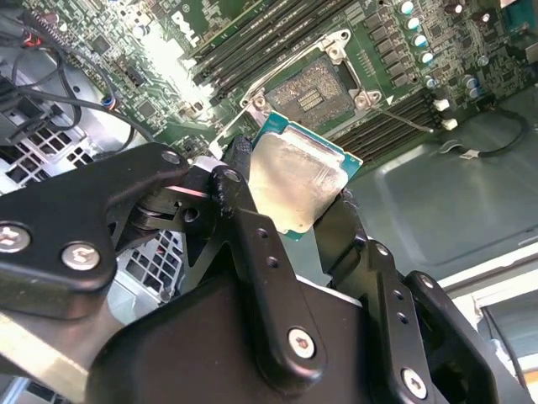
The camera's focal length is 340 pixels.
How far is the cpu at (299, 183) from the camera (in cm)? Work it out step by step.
Real span ≈ 4.1 cm
Edges: (251, 156), (331, 202)
Apparent span = √((331 − 251)² + (202 − 156)²) = 92 px
Distance from the camera = focal length × real span ÷ apparent span = 340 × 4.1 ÷ 92 = 15.2 cm
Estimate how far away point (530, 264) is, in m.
0.177
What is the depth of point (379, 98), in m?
0.276
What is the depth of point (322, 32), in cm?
25.0
